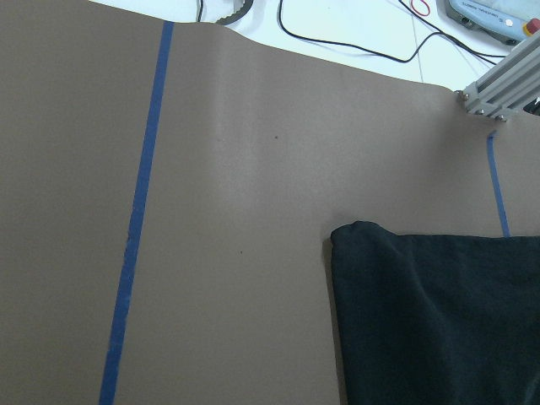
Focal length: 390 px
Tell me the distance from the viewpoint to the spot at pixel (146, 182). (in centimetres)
33.9 centimetres
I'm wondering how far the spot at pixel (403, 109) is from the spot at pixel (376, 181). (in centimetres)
11.0 centimetres
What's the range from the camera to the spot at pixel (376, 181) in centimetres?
41.6 centimetres
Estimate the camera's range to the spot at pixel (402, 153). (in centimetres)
43.9 centimetres
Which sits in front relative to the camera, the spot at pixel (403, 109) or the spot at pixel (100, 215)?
the spot at pixel (100, 215)
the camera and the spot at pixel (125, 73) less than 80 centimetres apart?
yes
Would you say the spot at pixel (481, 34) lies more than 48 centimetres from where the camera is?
yes
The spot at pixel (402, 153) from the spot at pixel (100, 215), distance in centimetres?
31.6 centimetres
